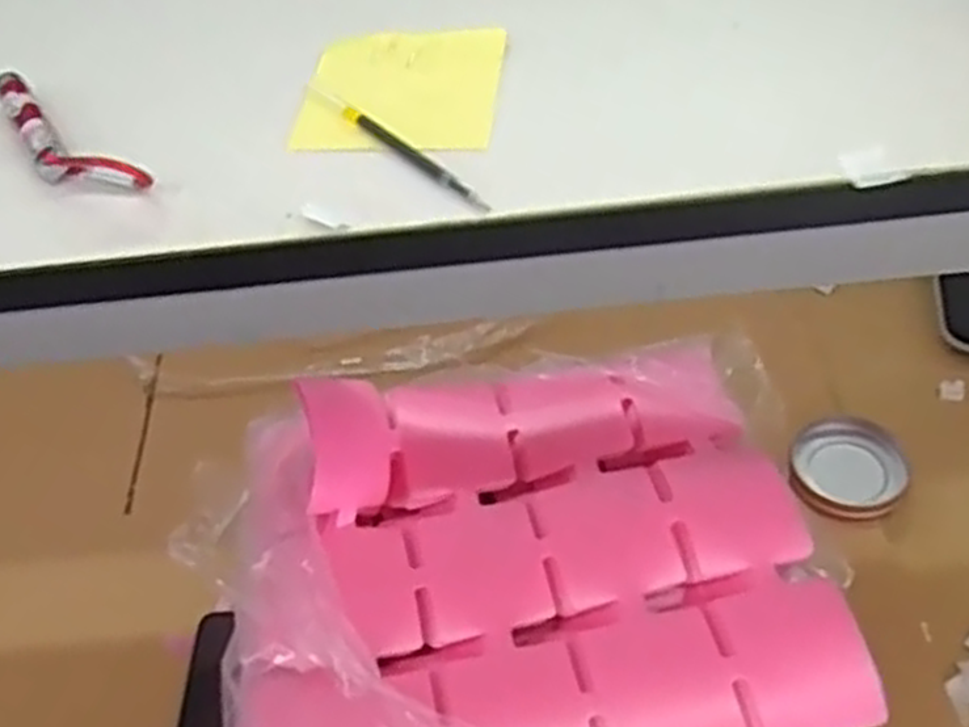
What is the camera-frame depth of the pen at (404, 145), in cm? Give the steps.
Opposite edges: (309, 85), (490, 209)
True size across the view ≈ 8.1 cm
Apparent size = √((490 − 309)² + (209 − 85)²) = 219 px
Focal length ≈ 1010 px
Distance = focal length × true size / apparent size = 1010 × 8.1 / 219 = 37.4 cm
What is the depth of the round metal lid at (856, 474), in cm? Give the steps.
Opposite edges: (789, 468), (909, 468)
True size across the view ≈ 9.5 cm
Apparent size = 909 − 789 = 120 px
Distance = focal length × true size / apparent size = 1010 × 9.5 / 120 = 80.0 cm
